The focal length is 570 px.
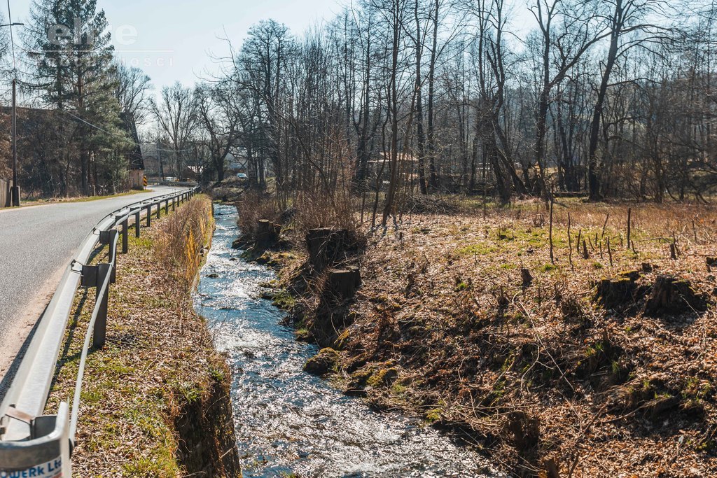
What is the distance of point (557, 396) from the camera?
6.45 metres

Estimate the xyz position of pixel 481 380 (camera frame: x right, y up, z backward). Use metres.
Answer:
(1.57, -1.81, -7.30)

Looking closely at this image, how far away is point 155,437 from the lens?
4109 mm

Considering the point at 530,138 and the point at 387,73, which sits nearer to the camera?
the point at 387,73

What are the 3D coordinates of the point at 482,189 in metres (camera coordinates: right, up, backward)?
(7.46, 2.99, -34.31)

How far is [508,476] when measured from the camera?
5.69 m

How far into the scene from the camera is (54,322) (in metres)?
3.22

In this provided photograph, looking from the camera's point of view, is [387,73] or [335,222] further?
[387,73]

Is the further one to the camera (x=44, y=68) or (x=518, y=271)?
(x=44, y=68)

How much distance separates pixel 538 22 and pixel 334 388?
26960 millimetres

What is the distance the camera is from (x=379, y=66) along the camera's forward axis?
20828 millimetres

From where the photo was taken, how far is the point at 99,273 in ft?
17.4

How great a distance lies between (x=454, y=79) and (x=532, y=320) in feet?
79.2

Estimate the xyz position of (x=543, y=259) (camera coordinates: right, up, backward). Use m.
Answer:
(3.16, -0.36, -9.79)

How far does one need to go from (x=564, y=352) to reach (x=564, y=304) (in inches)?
36.6

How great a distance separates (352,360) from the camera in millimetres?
8945

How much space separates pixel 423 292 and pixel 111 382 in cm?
636

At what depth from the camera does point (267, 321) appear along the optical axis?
1143cm

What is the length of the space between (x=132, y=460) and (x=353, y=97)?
29.6m

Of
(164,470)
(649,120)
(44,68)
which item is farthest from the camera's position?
(44,68)

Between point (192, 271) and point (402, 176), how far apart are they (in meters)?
8.47

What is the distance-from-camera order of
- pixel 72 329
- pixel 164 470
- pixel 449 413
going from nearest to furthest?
pixel 164 470, pixel 72 329, pixel 449 413

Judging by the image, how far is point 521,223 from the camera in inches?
596
